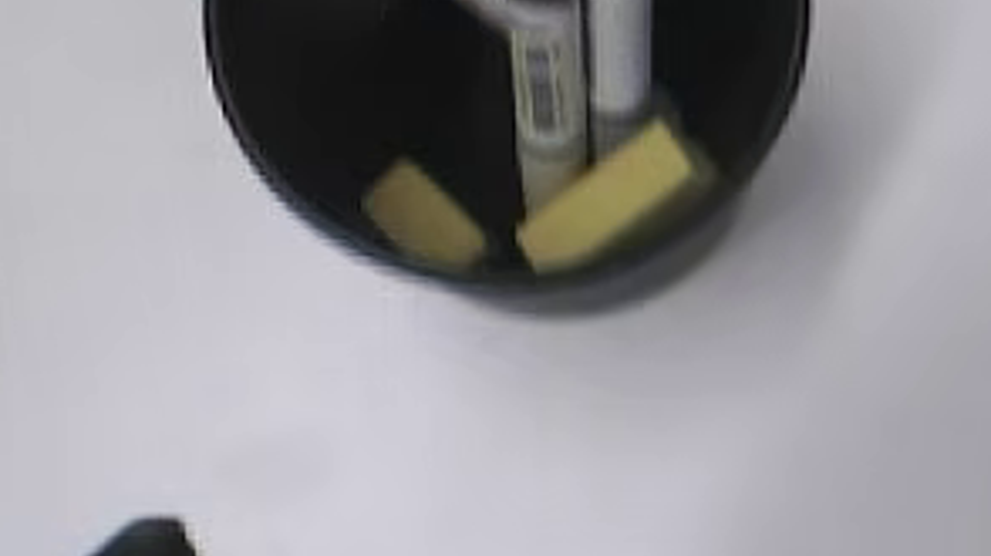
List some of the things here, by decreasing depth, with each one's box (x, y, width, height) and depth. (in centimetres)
beige eraser: [361, 158, 128, 112], 27.4 cm
beige eraser: [516, 121, 195, 152], 25.1 cm

